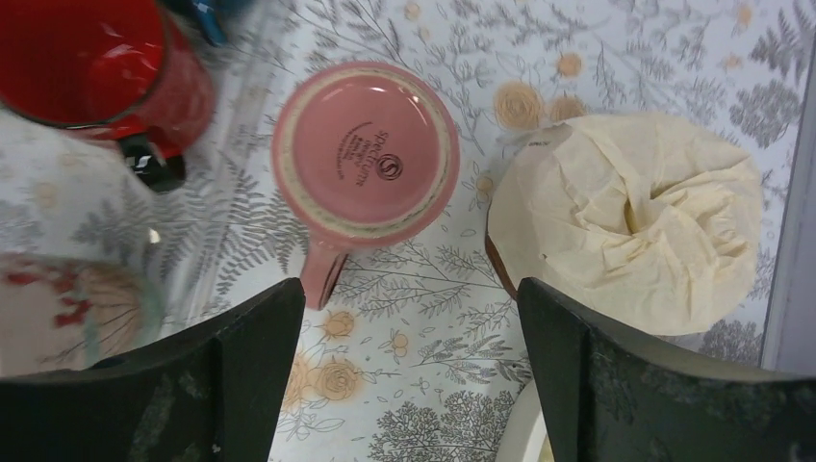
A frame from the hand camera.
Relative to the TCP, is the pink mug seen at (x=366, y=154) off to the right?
nope
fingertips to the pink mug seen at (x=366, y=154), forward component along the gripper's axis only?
6.7cm
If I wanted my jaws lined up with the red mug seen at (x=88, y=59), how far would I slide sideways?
19.7cm to the left
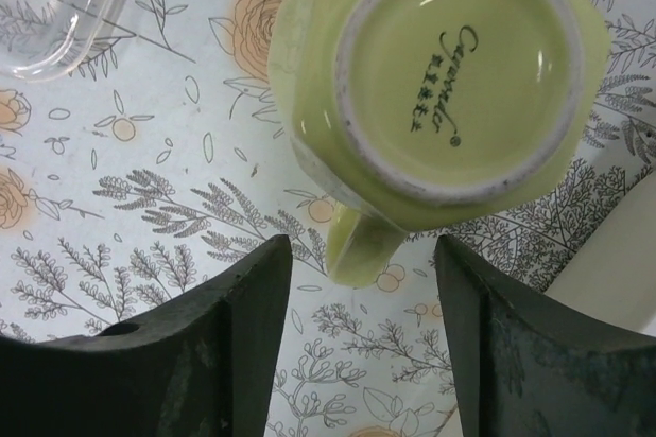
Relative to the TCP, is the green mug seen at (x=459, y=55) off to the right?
yep
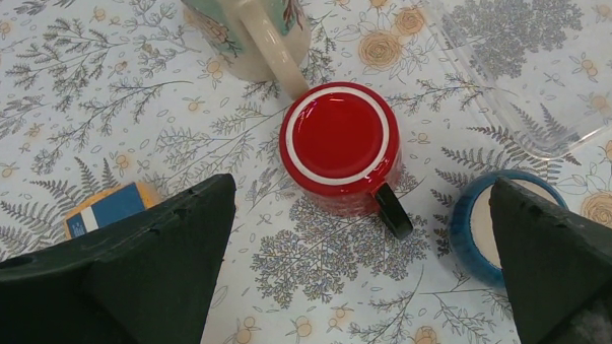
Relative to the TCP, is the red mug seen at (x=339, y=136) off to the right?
nope
